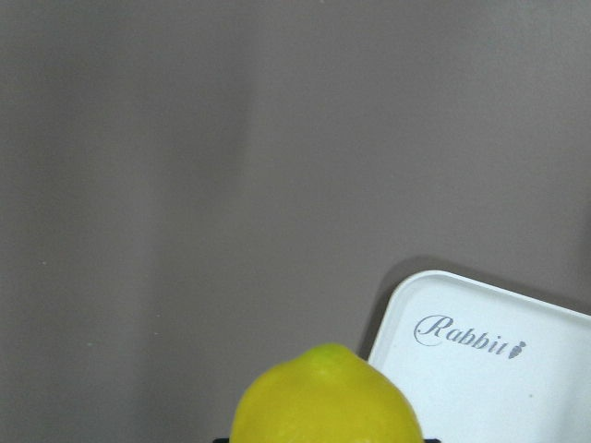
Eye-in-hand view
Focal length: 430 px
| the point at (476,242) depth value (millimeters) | 330 |
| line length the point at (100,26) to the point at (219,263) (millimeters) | 195 |
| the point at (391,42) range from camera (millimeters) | 310 |
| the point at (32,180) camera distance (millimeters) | 329 |
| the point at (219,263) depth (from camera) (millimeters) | 335 |
